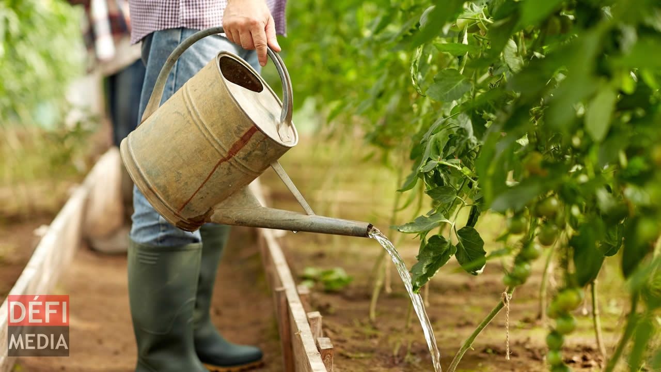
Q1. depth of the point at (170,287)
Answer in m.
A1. 2.36 m

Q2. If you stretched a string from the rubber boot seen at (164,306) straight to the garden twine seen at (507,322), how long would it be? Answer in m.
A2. 0.84 m

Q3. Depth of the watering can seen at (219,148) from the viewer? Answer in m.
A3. 2.07 m

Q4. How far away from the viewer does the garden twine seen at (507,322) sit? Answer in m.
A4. 2.03 m

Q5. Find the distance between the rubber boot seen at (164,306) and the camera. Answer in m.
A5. 2.36 m

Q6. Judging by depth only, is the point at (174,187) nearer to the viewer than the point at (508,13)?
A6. no

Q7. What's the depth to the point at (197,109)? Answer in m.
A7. 2.08 m

